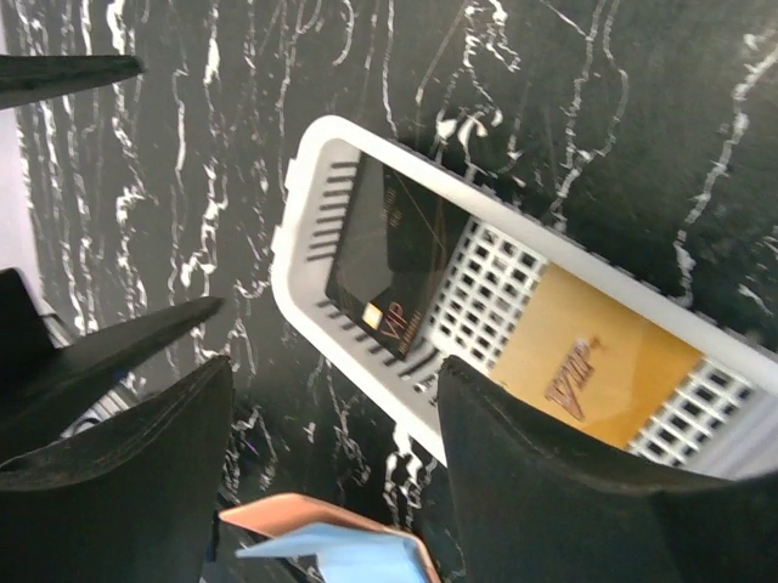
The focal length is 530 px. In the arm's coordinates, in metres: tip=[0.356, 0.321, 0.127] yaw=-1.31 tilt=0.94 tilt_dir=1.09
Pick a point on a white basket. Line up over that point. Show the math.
White basket: pixel (474, 282)
Going straight down, the gripper lands at: (513, 289)
Offset right in the picture ≈ -0.018 m
Offset up in the picture ≈ 0.000 m
Picture right, in the arm's axes = (cos(yaw), sin(yaw)) = (cos(-1.31), sin(-1.31)) = (0.258, -0.966)
Picture up, in the arm's axes = (-sin(yaw), cos(yaw)) = (0.966, 0.258)
Move = offset right × picture right + offset up × picture up = -0.018 × (0.258, -0.966) + 0.000 × (0.966, 0.258) = (-0.005, 0.017) m
Target = tip + move = (0.356, 0.321) + (-0.005, 0.017) = (0.351, 0.338) m
Length of the move = √((-0.005)² + 0.017²) = 0.018 m
Lined up already (within 0.02 m)? 0.018 < 0.02, so yes
